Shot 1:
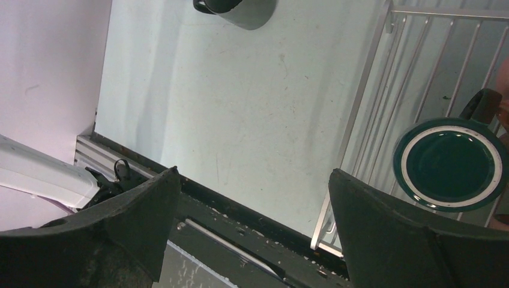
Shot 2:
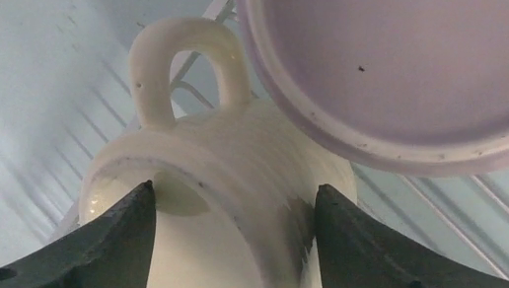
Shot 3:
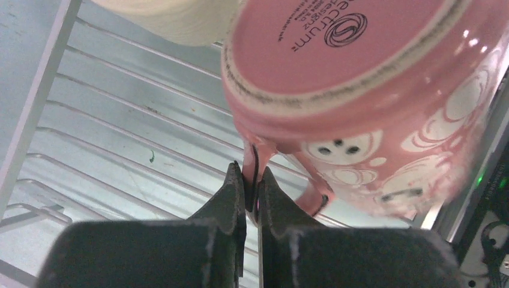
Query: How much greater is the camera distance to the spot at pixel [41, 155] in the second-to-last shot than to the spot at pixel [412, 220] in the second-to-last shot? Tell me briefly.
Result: Depth difference is 10.9cm.
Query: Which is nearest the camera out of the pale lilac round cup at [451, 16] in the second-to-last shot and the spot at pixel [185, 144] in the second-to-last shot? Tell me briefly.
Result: The pale lilac round cup at [451, 16] in the second-to-last shot is nearer.
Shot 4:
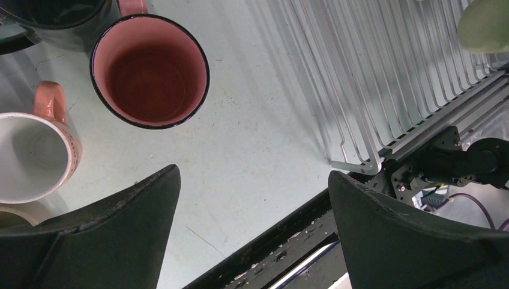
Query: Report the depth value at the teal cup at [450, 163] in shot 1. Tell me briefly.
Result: It's 21.6cm away.
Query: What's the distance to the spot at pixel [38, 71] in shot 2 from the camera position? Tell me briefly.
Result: It's about 33.2cm away.
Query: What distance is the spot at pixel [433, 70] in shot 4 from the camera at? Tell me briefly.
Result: The camera is 48.5cm from the spot at pixel [433, 70] in shot 4.
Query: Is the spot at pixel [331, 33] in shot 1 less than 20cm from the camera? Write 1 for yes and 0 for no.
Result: 0
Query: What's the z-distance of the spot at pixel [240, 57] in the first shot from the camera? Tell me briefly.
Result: 46.1cm or so.
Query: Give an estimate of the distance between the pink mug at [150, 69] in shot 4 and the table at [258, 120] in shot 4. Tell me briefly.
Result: It comes to 15.0cm.
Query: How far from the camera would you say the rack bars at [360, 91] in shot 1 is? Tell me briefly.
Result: 36.1cm or so.
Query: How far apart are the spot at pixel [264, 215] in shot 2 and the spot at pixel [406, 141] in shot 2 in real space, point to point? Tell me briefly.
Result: It's about 4.2cm.
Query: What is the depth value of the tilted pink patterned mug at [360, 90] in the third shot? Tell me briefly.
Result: Maybe 7.7cm.
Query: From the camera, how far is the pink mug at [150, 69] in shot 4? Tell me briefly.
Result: Maybe 30.0cm.
